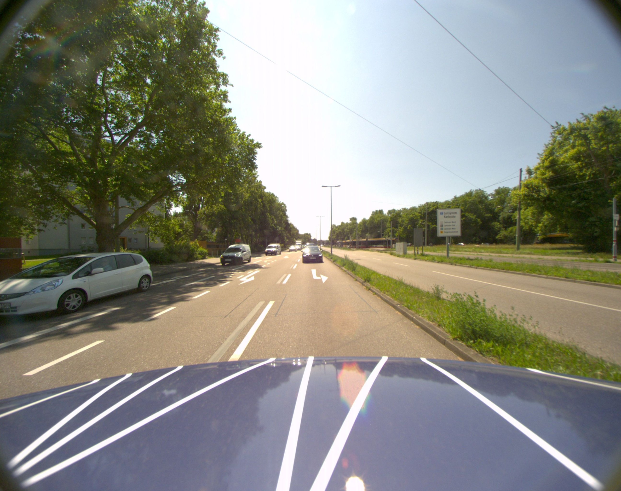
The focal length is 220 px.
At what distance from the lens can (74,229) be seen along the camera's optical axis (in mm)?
40552

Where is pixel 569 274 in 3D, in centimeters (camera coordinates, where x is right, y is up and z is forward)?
(1149, -120, 972)

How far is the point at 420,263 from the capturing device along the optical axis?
18.0m

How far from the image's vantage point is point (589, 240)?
23295 mm

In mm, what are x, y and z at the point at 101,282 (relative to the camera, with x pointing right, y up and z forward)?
(-6166, -1008, 6392)

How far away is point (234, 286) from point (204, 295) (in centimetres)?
158

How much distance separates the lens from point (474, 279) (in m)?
10.2

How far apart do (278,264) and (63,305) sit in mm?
14342

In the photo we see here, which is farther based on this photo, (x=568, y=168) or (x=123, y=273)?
(x=568, y=168)

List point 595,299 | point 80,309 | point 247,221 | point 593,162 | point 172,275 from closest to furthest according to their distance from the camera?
point 80,309 < point 595,299 < point 172,275 < point 593,162 < point 247,221

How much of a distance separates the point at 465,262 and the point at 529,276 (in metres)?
4.80

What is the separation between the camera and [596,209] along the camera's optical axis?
21.7 m

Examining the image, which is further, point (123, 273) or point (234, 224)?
point (234, 224)

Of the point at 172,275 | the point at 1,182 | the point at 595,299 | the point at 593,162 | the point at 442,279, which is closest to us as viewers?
the point at 595,299

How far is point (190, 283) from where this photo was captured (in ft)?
34.1

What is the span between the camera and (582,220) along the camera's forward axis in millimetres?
23591

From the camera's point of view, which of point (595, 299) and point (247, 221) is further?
point (247, 221)

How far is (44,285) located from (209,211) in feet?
111

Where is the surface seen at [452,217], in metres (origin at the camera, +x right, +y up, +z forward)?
(12.11, 2.63, 18.75)

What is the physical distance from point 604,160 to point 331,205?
86.0 feet

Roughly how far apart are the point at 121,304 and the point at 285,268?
31.1ft

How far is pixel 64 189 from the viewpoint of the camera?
17.7 metres

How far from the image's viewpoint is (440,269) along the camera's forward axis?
14043 millimetres
